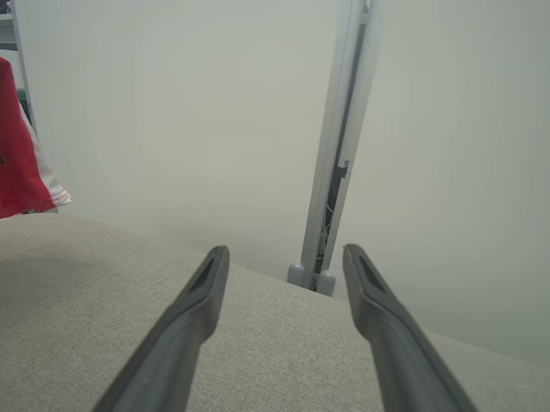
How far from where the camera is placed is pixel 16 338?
0.243m

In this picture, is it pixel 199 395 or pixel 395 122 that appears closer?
pixel 199 395

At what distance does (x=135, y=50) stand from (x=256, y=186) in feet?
1.433

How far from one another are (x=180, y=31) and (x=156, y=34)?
0.233 feet

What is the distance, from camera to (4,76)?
25.3cm

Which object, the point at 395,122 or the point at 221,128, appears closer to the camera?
the point at 395,122

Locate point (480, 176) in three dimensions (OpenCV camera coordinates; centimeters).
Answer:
(35.3, -5.1, 47.7)

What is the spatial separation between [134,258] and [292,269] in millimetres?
377

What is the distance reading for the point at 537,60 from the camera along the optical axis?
40.9cm

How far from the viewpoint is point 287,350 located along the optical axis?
0.871 feet

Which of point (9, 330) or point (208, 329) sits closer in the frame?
point (208, 329)

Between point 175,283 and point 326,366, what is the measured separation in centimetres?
20.8

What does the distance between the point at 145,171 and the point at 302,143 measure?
46.7cm

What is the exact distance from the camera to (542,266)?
1.528 ft

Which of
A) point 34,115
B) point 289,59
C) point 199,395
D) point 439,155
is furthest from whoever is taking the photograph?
point 34,115

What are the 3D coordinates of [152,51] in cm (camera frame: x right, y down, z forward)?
(-28.2, -35.5, 68.1)

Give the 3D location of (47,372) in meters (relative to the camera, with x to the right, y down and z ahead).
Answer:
(-0.184, 0.134, 0.216)

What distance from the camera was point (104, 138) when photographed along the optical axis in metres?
0.833

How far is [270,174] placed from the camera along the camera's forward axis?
2.098 feet

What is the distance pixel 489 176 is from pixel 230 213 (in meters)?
0.541

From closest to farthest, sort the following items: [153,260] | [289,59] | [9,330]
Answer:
[9,330] < [153,260] < [289,59]

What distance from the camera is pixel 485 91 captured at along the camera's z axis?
0.446 metres

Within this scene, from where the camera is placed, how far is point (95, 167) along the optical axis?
2.911ft
